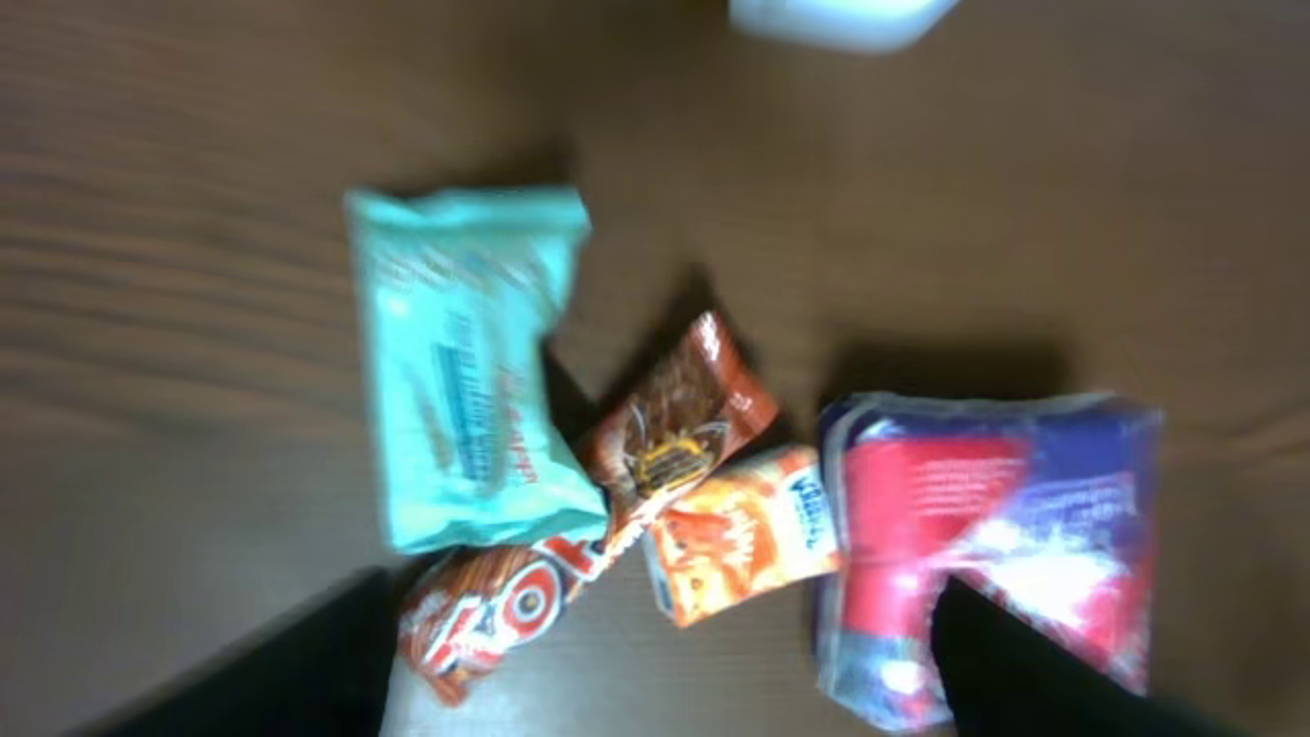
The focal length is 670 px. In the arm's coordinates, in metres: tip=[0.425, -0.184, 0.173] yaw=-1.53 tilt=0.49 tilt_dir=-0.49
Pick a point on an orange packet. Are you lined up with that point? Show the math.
Orange packet: at (744, 535)
Where the gripper would land: (551, 455)
Error right in the picture ≈ 0.075 m
Error up in the picture ≈ -0.035 m
Picture right, in the arm's axes = (cos(yaw), sin(yaw)) = (cos(-1.53), sin(-1.53)) = (0.041, -0.999)
Picture up, in the arm's axes = (-sin(yaw), cos(yaw)) = (0.999, 0.041)
Move = error right × picture right + error up × picture up = 0.075 × (0.041, -0.999) + (-0.035) × (0.999, 0.041) = (-0.032, -0.076) m
Goal = tip + move = (0.425, -0.184) + (-0.032, -0.076) = (0.393, -0.260) m
Distance to move = √((-0.032)² + (-0.076)²) = 0.082 m
Lined up (within 0.02 m)? 0.082 ≥ 0.02, so no
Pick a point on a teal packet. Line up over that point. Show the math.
Teal packet: at (465, 252)
Where the gripper would land: (551, 455)
Error right in the picture ≈ -0.028 m
Error up in the picture ≈ 0.067 m
Picture right, in the arm's axes = (cos(yaw), sin(yaw)) = (cos(-1.53), sin(-1.53)) = (0.041, -0.999)
Picture up, in the arm's axes = (-sin(yaw), cos(yaw)) = (0.999, 0.041)
Move = error right × picture right + error up × picture up = -0.028 × (0.041, -0.999) + 0.067 × (0.999, 0.041) = (0.066, 0.031) m
Goal = tip + move = (0.425, -0.184) + (0.066, 0.031) = (0.491, -0.153) m
Distance to move = √(0.066² + 0.031²) = 0.073 m
Lined up to begin with (within 0.02 m)? 0.073 ≥ 0.02, so no
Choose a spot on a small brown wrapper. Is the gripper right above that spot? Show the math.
Small brown wrapper: at (488, 600)
Where the gripper would land: (551, 455)
Error right in the picture ≈ -0.020 m
Error up in the picture ≈ -0.056 m
Picture right, in the arm's axes = (cos(yaw), sin(yaw)) = (cos(-1.53), sin(-1.53)) = (0.041, -0.999)
Picture up, in the arm's axes = (-sin(yaw), cos(yaw)) = (0.999, 0.041)
Move = error right × picture right + error up × picture up = -0.020 × (0.041, -0.999) + (-0.056) × (0.999, 0.041) = (-0.057, 0.018) m
Goal = tip + move = (0.425, -0.184) + (-0.057, 0.018) = (0.368, -0.166) m
Distance to move = √((-0.057)² + 0.018²) = 0.060 m
Lined up (within 0.02 m)? 0.060 ≥ 0.02, so no
